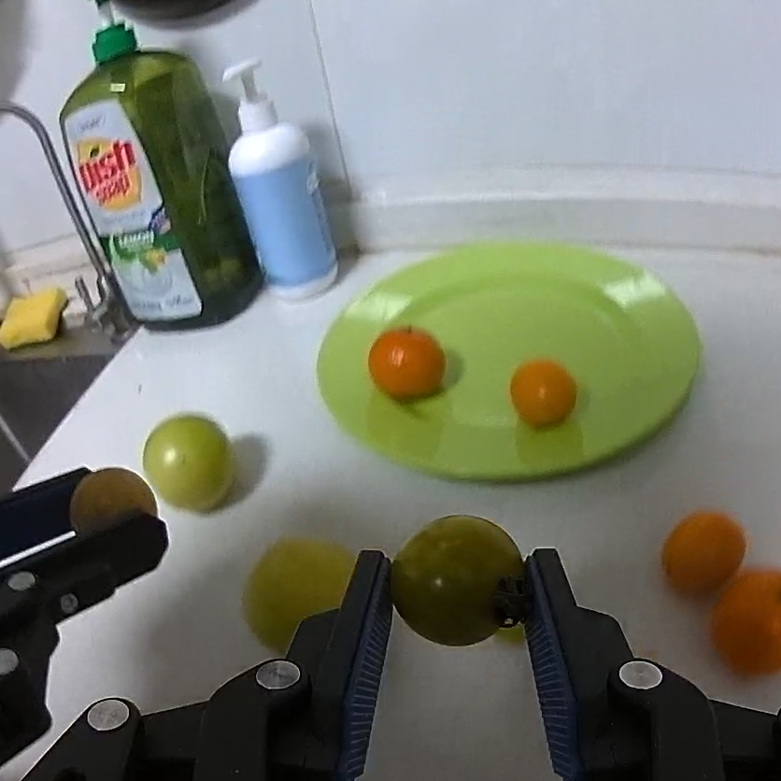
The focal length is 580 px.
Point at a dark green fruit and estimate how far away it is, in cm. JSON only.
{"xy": [457, 579], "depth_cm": 11.0}
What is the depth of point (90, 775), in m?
0.051
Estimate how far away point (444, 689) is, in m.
0.200
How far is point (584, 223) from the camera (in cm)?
42.9
